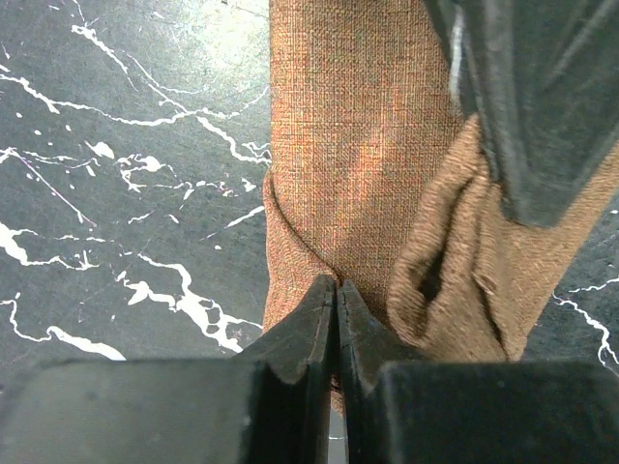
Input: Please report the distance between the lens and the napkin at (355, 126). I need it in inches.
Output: Maybe 5.5 inches.
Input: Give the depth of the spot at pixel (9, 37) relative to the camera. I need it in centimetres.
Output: Its depth is about 17.8 centimetres.
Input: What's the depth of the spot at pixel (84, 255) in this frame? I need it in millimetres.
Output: That's 192 millimetres.
